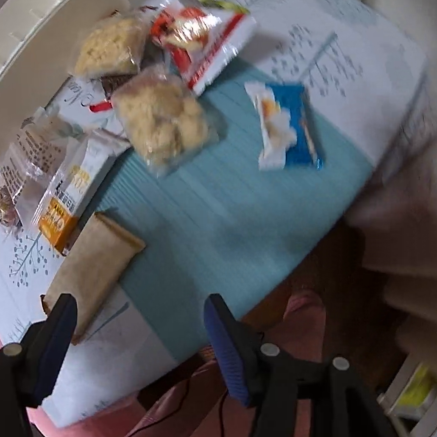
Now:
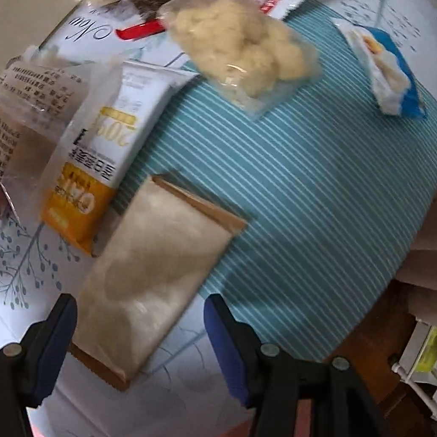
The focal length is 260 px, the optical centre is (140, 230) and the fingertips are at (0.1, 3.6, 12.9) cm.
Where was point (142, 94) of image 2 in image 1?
[94, 161]
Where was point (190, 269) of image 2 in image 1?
[110, 269]
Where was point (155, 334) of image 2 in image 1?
[91, 308]
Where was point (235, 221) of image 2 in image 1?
[139, 243]
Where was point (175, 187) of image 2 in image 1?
[107, 220]
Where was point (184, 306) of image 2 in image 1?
[108, 290]
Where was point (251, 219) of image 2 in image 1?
[150, 242]
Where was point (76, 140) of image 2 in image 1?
[57, 187]
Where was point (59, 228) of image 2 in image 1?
[47, 237]
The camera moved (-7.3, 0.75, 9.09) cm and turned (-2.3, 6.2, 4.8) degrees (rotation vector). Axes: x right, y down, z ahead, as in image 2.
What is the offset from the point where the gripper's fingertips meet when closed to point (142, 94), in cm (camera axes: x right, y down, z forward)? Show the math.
Match in image 1: (94, 161)
Lens distortion: significant, but it mostly cancels in the depth
Without the rotation = (94, 161) rotated by (2.3, -6.2, -4.8) degrees = (57, 153)
Shift in x = 57 - 142 = -85 px
Pixels from centre = 57 - 140 = -83 px
Depth = (focal length * move right - pixels from centre * move ahead) / shift = (260 * (-7.3) - (-83) * 9.09) / (-85) = (-1898 - (-754.47)) / (-85) = -1143.53 / (-85) = 13.5 cm
Right of the camera ≈ 0.1 cm
Down from the camera ≈ -7.8 cm
From the fingertips = (right, down, depth) - fingertips = (0.1, -7.8, 13.5) - (0.1, 3.6, 12.9) = (0.0, -11.4, 0.6) cm
Is that point where the fingertips would close? no
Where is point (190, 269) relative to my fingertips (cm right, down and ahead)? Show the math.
Match in image 1: (110, 269)
Lens distortion: small
Without the rotation = (110, 269) rotated by (2.3, -6.2, -4.8) degrees = (84, 263)
Shift in x = 84 - 190 = -106 px
Pixels from centre = 84 - 140 = -56 px
Depth = (focal length * move right - pixels from centre * move ahead) / shift = (260 * (-7.3) - (-56) * 9.09) / (-106) = (-1898 - (-509.04)) / (-106) = -1388.96 / (-106) = 13.1 cm
Right of the camera = (x - centre x) * depth / focal length = (190 - 140) * 13.1 / 260 = 2.5 cm
Down from the camera = (y - centre y) * depth / focal length = (269 - 230) * 13.1 / 260 = 2.0 cm
From the fingertips = (right, down, depth) - fingertips = (2.5, 2.0, 13.1) - (0.1, 3.6, 12.9) = (2.4, -1.6, 0.2) cm
Is that point where the fingertips would close? maybe
